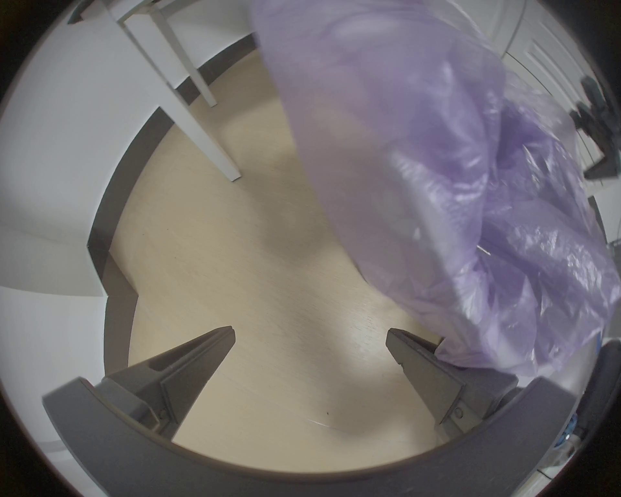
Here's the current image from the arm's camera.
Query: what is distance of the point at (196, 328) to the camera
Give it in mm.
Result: 289 mm
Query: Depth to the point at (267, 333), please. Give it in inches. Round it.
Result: 11 in
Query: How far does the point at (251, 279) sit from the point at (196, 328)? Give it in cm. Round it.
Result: 17 cm
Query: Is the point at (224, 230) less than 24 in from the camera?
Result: Yep
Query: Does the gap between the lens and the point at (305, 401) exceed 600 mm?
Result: Nope
